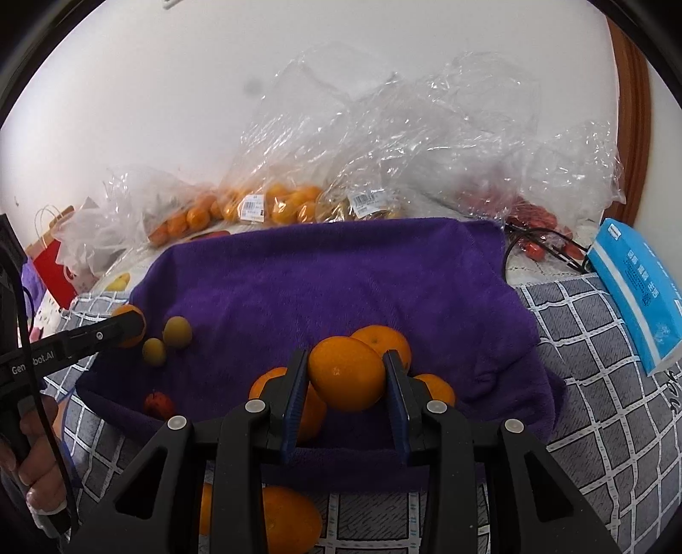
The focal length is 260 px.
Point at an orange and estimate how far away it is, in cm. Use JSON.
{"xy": [346, 372], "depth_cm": 9.8}
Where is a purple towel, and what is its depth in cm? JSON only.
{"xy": [259, 295], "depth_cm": 22.9}
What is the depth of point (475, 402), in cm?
13.4
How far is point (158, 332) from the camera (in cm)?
20.2
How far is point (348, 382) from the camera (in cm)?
9.6
